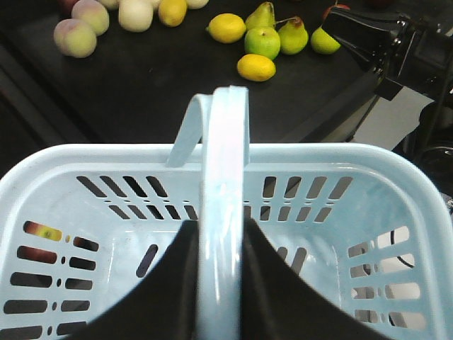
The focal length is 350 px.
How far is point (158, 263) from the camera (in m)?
0.087
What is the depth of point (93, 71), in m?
0.724
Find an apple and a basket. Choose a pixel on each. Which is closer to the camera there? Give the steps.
Apple: at (262, 40), depth ≈ 74.9 cm
Basket: at (92, 214), depth ≈ 29.8 cm
Depths: 29.8 < 74.9
Closer to the camera: basket
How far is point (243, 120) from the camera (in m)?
0.120
